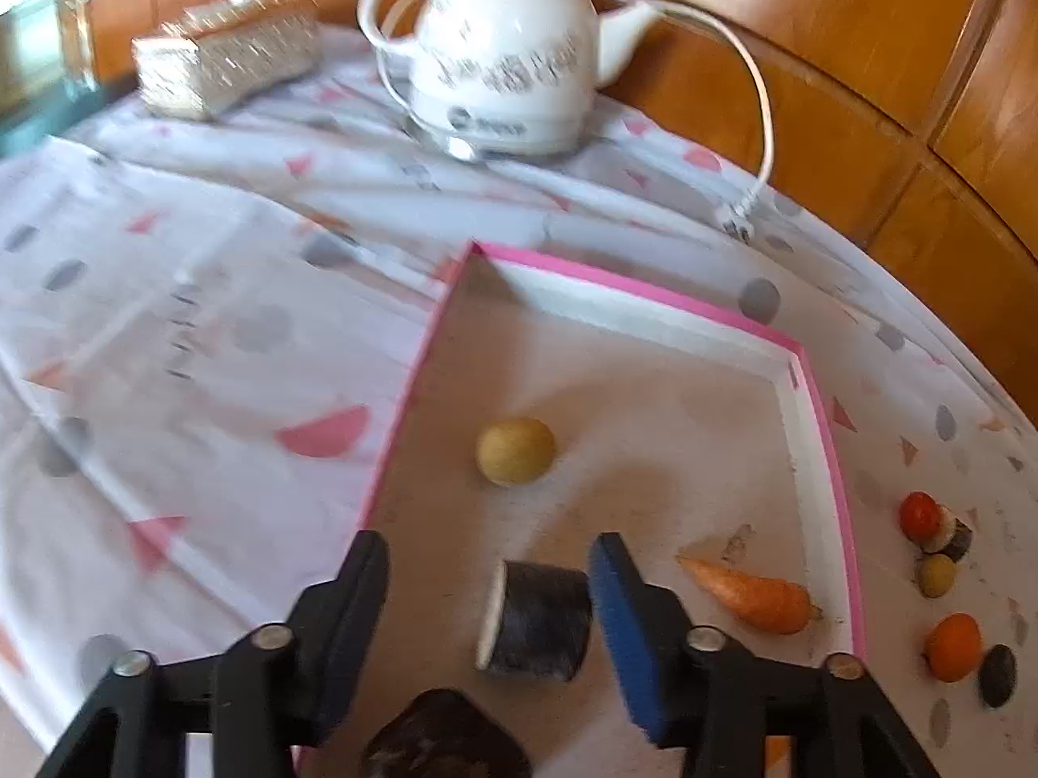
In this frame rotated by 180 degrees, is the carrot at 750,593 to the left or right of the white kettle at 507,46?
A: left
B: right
A
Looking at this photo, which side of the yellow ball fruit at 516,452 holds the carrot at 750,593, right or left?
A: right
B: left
A
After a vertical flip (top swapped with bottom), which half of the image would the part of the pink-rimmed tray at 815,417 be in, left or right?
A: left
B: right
B
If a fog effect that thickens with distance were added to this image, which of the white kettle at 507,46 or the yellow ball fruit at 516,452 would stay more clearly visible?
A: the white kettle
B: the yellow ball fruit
B
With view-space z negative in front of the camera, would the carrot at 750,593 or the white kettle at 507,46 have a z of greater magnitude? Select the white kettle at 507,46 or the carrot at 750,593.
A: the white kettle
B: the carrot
A
